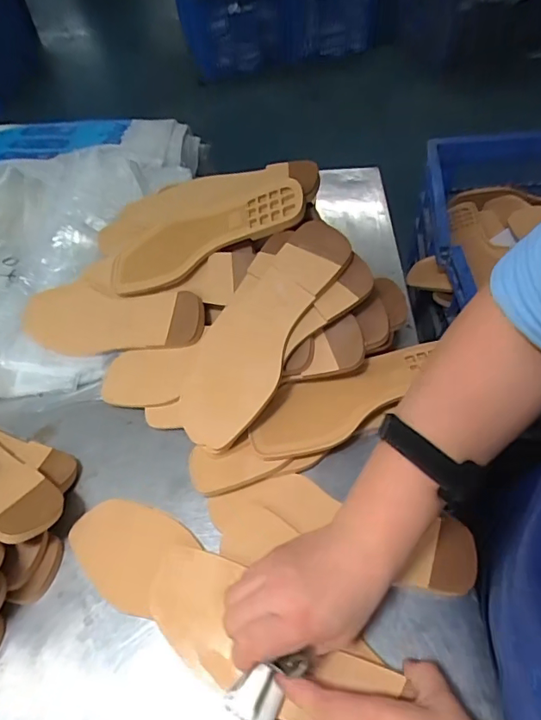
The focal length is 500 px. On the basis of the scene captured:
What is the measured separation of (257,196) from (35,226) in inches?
12.46

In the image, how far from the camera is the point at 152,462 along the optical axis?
0.54 meters

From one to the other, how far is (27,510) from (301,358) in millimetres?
291

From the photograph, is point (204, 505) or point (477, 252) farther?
point (477, 252)

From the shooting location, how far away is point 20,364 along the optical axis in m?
0.58

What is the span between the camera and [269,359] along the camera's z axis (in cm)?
50.1

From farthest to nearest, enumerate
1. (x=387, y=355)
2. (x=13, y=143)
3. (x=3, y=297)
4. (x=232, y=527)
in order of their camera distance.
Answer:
(x=13, y=143)
(x=3, y=297)
(x=387, y=355)
(x=232, y=527)

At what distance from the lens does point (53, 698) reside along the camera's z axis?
431 mm

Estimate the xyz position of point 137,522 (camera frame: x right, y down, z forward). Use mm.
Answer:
(-127, 154, 489)

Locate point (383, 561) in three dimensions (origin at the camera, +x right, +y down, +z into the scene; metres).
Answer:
(0.079, 0.141, 0.365)

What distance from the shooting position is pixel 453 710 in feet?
1.14

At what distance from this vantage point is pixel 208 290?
21.87 inches

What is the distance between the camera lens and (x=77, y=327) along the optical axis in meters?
0.59

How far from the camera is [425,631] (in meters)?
0.44

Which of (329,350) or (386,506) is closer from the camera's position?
(386,506)

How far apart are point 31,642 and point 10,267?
17.01 inches

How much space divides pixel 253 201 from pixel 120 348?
22.8 centimetres

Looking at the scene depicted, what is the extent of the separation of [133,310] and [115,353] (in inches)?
2.11

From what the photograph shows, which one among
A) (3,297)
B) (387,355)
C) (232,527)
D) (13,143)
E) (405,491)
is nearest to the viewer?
(405,491)

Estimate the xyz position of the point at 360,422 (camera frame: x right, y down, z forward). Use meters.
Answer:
(0.090, 0.062, 0.513)

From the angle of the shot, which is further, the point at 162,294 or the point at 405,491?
the point at 162,294

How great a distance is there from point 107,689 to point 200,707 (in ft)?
0.26

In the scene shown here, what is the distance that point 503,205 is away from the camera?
2.343ft
